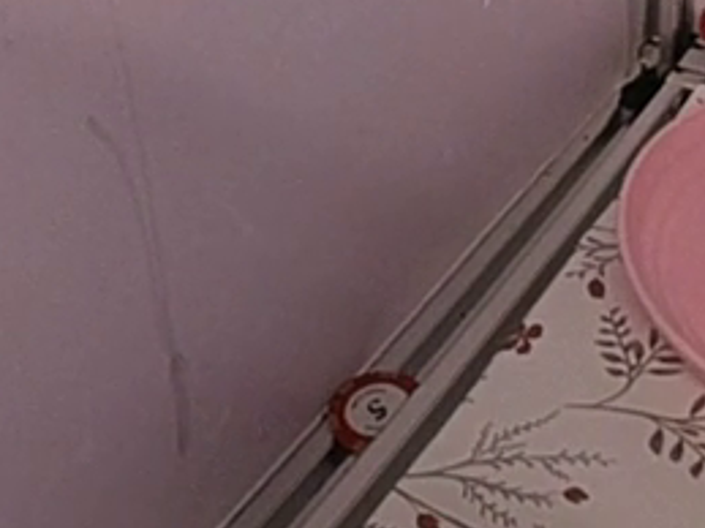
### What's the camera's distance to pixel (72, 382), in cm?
I'd say 25.2cm.

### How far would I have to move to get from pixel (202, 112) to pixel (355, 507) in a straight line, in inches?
Roughly 4.9in.

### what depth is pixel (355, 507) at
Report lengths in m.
It's about 0.278m away.

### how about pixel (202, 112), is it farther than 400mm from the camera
No.

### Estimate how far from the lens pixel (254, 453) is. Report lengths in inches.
12.9in from the camera.

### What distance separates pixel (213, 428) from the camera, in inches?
Approximately 12.1in.

